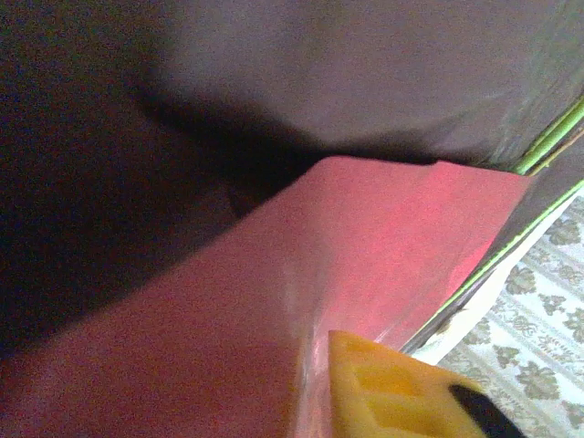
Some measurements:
The straight-line distance between the gripper tips and the red paper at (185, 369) is 0.03 meters.
